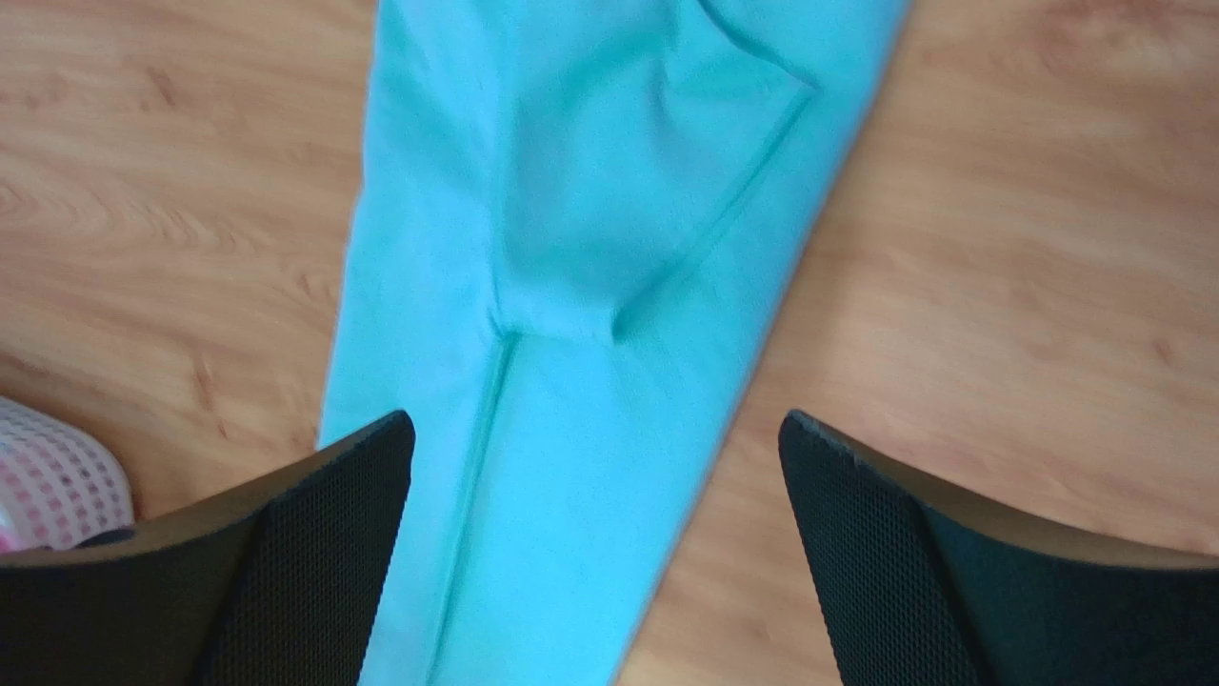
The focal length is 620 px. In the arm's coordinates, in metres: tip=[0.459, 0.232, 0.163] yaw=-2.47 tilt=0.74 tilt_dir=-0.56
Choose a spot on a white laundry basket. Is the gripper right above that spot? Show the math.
White laundry basket: pixel (65, 492)
Spot straight below the gripper: (694, 322)
Offset right in the picture ≈ -0.385 m
Offset up in the picture ≈ -0.117 m
Picture right, in the arm's axes = (cos(yaw), sin(yaw)) = (cos(-2.47), sin(-2.47)) = (-0.783, -0.622)
Picture up, in the arm's axes = (-sin(yaw), cos(yaw)) = (0.622, -0.783)
Move = offset right · picture right + offset up · picture up = -0.385 · (-0.783, -0.622) + (-0.117) · (0.622, -0.783) = (0.229, 0.331) m
Target = tip + move = (0.459, 0.232) + (0.229, 0.331) = (0.688, 0.563) m
Length of the move = √(0.229² + 0.331²) = 0.402 m
Lined up (within 0.02 m)? 0.402 ≥ 0.02, so no
